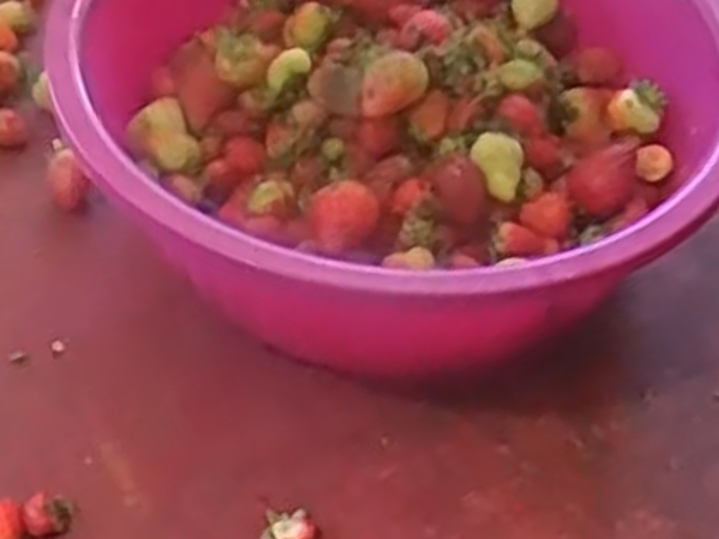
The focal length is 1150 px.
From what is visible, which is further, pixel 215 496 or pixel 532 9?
pixel 532 9

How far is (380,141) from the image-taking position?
578 millimetres

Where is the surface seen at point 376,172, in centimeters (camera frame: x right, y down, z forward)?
(0.9, -4.9, 58.3)

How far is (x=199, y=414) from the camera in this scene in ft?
1.791

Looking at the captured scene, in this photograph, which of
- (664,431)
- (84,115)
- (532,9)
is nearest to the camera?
(84,115)

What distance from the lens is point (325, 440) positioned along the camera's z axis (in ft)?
1.780

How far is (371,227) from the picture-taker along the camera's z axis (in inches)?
21.69

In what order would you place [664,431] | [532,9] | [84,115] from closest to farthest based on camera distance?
[84,115], [664,431], [532,9]

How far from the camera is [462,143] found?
0.580 m

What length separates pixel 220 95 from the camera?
1.990ft

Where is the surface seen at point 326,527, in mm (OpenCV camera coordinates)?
(-14, 113, 510)

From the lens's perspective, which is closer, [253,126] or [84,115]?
[84,115]

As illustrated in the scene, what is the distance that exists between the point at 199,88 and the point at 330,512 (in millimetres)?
236

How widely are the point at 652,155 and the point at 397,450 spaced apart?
0.659ft

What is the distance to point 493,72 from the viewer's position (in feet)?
1.903

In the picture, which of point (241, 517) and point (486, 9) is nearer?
point (241, 517)

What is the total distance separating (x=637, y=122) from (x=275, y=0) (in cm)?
21.3

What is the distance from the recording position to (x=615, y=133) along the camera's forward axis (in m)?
0.615

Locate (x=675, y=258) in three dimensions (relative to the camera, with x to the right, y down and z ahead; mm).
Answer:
(169, -6, 620)

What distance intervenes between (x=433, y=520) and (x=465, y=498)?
0.067ft

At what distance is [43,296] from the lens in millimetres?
588

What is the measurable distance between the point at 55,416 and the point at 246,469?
0.309 ft

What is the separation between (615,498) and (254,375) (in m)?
0.179
